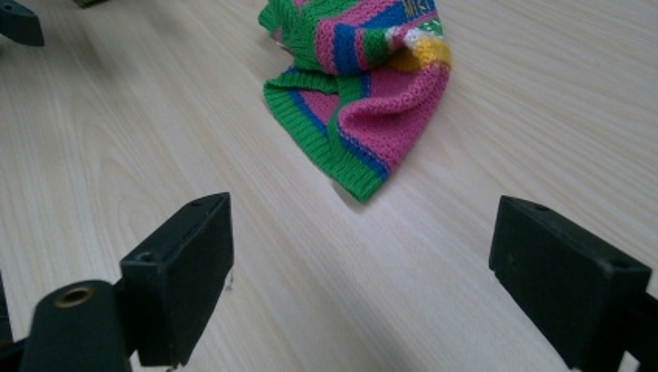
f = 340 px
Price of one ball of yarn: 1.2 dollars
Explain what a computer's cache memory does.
Cache memory keeps frequently used data close to the processor so it can be accessed quickly.
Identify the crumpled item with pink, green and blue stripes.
It is a piece of knitwear, possibly a small sweater.
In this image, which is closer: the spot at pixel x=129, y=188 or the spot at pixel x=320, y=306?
spot at pixel x=320, y=306
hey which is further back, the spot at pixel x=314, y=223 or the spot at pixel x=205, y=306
spot at pixel x=314, y=223
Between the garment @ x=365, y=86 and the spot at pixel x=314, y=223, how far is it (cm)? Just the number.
9.9
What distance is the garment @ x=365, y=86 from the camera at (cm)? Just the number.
22.1
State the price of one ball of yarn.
1.2 dollars
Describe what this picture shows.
A colorful striped knitted item lies crumpled on a light wood-grain surface, with two black gripper fingers in the foreground.
